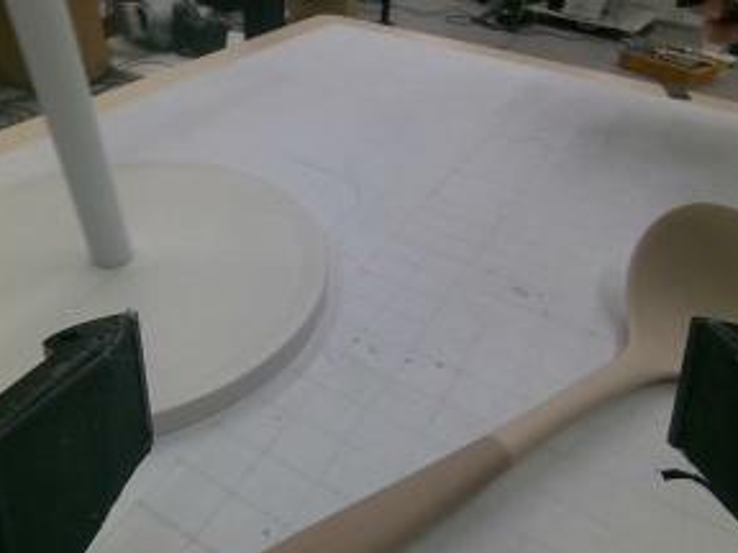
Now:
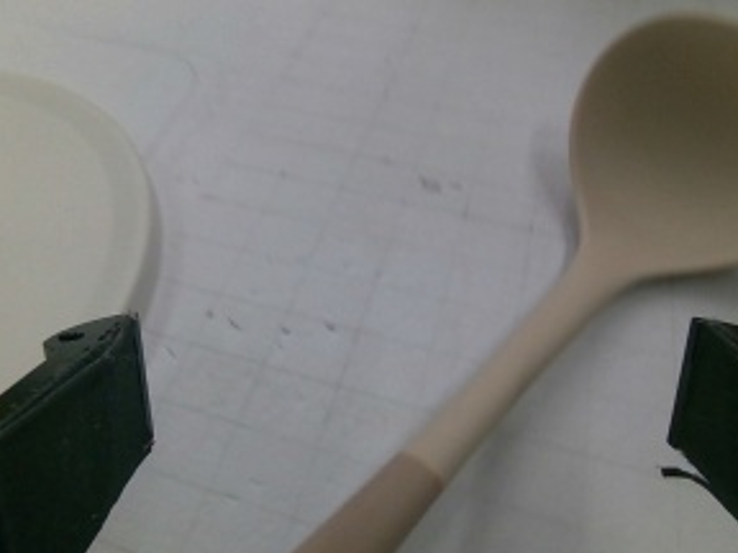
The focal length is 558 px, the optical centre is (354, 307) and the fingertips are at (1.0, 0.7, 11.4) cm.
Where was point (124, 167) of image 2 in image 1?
[312, 240]
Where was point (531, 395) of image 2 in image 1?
[579, 433]
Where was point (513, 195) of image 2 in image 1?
[581, 309]
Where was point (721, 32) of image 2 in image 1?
[736, 216]
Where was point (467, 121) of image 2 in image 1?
[552, 256]
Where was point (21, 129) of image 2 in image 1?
[247, 205]
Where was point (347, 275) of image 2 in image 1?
[454, 335]
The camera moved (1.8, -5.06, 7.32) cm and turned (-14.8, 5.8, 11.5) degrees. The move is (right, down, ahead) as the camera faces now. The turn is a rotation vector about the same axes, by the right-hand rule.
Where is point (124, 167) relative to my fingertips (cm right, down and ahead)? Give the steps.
Same point in image 1: (312, 240)
Lens distortion: small
Without the rotation = (312, 240) rotated by (14.8, -5.8, -11.5) degrees = (221, 101)
Shift in x = 221 - 124 = 97 px
Pixels from centre = 221 - 354 = -133 px
Depth = (focal length × move right - pixels from centre × move ahead) / shift = (558 × 1.8 - (-133) × 7.32) / 97 = (1004.4 - (-973.56)) / 97 = 1977.96 / 97 = 20.4 cm
Right of the camera = (x - centre x) × depth / focal length = (124 - 354) × 20.4 / 558 = -8.4 cm
Down from the camera = (y - centre y) × depth / focal length = (167 - 307) × 20.4 / 558 = -5.1 cm
Offset = (right, down, depth) - fingertips = (-8.4, -5.1, 20.4) - (1.0, 0.7, 11.4) = (-9.4, -5.8, 9.0) cm
Would the fingertips close on that exact spot? no
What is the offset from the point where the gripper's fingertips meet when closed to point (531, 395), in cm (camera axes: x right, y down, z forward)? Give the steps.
Same point in image 1: (579, 433)
Lens distortion: small
Without the rotation = (579, 433) rotated by (14.8, -5.8, -11.5) degrees = (518, 246)
Shift in y = 246 - 395 = -149 px
Pixels from centre = 246 - 307 = -61 px
Depth = (focal length × move down - pixels from centre × move ahead) / shift = (558 × (-5.06) - (-61) × 7.32) / (-149) = (-2823.48 - (-446.52)) / (-149) = -2376.96 / (-149) = 16.0 cm
Right of the camera = (x - centre x) × depth / focal length = (531 - 354) × 16.0 / 558 = 5.1 cm
Down from the camera = (y - centre y) × depth / focal length = (395 - 307) × 16.0 / 558 = 2.5 cm
Offset = (right, down, depth) - fingertips = (5.1, 2.5, 16.0) - (1.0, 0.7, 11.4) = (4.1, 1.8, 4.6) cm
Would the fingertips close on that exact spot? no
